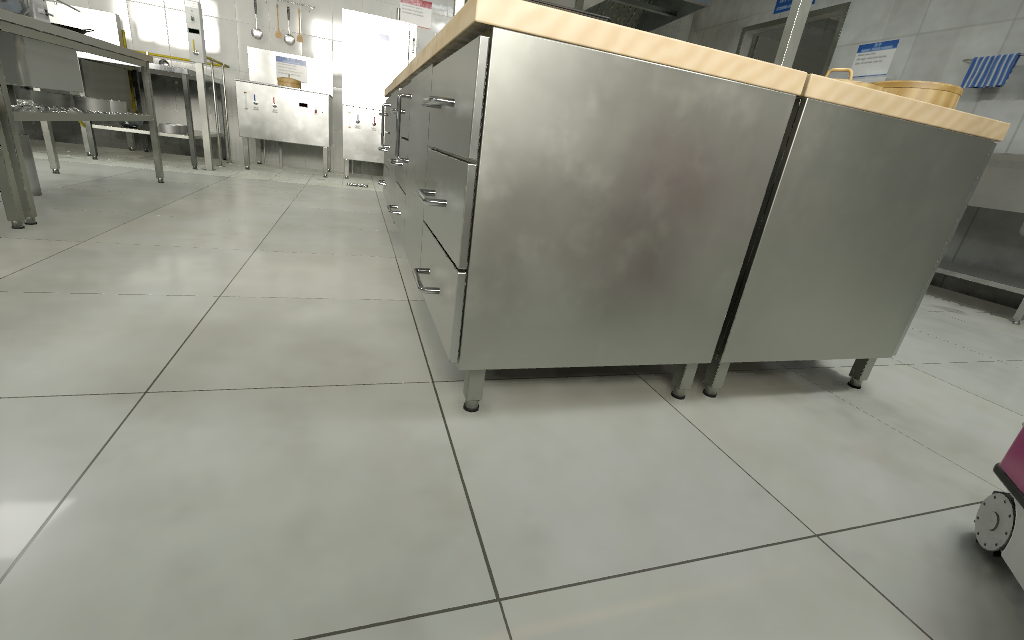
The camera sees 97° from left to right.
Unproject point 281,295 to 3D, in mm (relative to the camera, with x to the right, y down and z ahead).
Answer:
(-784, -83, 1557)

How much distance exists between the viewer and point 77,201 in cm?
240.3

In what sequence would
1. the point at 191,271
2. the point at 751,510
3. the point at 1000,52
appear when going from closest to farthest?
the point at 751,510 → the point at 191,271 → the point at 1000,52

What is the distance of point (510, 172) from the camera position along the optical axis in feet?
2.773

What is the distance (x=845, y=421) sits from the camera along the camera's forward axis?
1.247 meters

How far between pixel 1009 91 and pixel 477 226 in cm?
431.3

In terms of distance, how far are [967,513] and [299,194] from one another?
391.2 centimetres

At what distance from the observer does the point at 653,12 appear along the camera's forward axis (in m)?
5.335

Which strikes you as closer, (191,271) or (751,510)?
(751,510)

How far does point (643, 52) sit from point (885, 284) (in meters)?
1.000

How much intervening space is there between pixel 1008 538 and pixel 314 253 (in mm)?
2286

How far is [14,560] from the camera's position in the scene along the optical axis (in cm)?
59.0

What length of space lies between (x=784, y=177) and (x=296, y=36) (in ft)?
17.923

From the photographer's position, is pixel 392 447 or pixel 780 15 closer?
pixel 392 447

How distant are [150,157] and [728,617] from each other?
5687mm

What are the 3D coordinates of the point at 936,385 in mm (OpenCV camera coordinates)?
(1468, 227, 1583)

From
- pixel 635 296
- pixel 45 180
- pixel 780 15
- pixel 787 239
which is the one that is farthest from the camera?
pixel 780 15

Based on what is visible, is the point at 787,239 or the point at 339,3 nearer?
the point at 787,239

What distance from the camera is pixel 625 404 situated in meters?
1.175

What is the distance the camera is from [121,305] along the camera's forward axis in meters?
1.323

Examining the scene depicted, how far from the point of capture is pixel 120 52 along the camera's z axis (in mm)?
2577

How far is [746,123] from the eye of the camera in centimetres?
95.5

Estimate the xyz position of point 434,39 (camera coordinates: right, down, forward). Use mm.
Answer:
(-188, -681, 1112)
